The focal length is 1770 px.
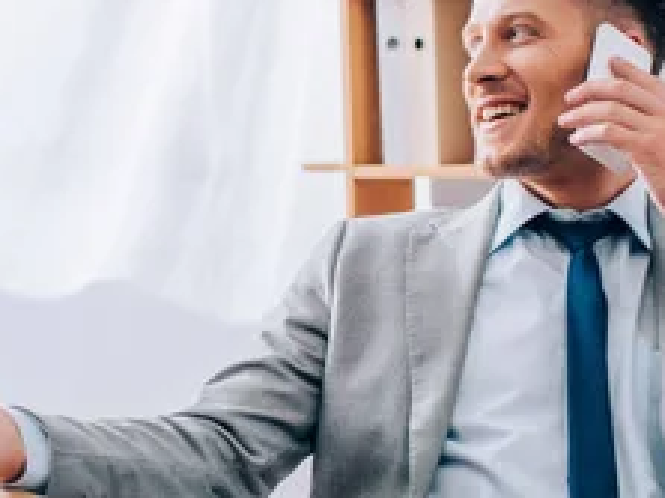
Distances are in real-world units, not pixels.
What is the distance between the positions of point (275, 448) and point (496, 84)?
0.43 m

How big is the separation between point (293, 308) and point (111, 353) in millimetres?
1422

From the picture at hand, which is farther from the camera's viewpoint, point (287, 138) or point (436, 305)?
point (287, 138)

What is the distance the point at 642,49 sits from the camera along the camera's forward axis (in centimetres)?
181

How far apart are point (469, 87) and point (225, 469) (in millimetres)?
472

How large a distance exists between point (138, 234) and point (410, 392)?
5.00 feet

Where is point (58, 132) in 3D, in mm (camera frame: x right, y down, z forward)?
(-469, -199, 3005)

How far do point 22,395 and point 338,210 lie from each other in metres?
0.78

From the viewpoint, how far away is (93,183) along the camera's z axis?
3.07 metres

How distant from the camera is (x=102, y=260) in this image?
10.2ft

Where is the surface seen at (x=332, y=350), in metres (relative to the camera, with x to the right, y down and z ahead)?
(0.00, 0.10, 1.75)

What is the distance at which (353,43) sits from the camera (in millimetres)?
3151

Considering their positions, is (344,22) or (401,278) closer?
(401,278)

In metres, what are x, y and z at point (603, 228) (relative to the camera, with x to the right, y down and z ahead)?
(0.26, -0.02, 1.74)

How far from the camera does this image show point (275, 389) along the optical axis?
1.75m

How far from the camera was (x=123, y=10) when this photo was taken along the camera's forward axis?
10.1 ft

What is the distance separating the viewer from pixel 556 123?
1767 mm

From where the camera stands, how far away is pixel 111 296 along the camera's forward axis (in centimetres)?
314

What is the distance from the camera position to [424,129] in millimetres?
3143

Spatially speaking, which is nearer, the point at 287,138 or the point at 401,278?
the point at 401,278

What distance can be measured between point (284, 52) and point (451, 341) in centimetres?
173
